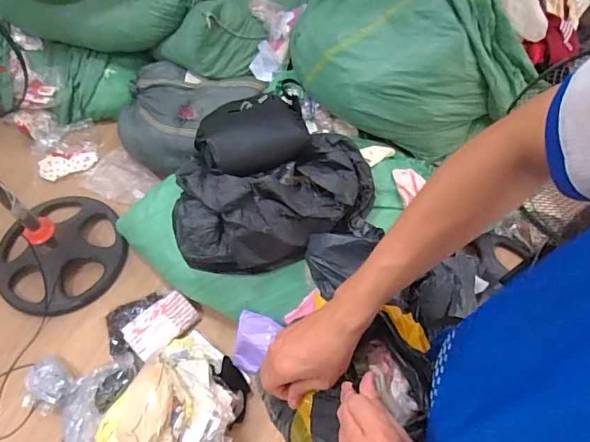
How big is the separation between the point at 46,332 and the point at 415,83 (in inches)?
55.51

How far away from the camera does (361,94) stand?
52.91 inches

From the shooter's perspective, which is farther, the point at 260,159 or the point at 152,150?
the point at 152,150

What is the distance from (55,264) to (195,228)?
61.8cm

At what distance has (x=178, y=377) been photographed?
1.12m

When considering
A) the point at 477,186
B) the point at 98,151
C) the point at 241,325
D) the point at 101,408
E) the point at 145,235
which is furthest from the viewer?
the point at 98,151

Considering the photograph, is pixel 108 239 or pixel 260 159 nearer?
pixel 260 159

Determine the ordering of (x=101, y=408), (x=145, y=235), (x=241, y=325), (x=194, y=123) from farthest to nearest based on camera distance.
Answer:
1. (x=194, y=123)
2. (x=145, y=235)
3. (x=241, y=325)
4. (x=101, y=408)

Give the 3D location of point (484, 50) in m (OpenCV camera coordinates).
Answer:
(0.546, -0.491, 1.269)

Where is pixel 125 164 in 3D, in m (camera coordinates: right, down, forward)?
(-0.694, -0.231, 1.719)

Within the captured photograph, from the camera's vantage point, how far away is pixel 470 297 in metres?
1.22

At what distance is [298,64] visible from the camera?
1541 mm

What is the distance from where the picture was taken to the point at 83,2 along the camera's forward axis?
5.150 feet

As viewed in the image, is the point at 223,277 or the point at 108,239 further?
the point at 108,239

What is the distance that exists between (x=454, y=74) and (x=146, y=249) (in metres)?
1.09

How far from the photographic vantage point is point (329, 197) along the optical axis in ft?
4.08

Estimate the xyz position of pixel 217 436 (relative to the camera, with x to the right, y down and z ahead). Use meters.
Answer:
(-0.204, 0.563, 1.113)

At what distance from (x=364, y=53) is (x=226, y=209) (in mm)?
655

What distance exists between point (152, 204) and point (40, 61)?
2.960ft

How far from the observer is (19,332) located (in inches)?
53.54

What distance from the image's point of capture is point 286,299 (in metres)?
1.29

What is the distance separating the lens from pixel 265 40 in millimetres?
1624

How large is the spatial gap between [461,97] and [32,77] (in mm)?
1654
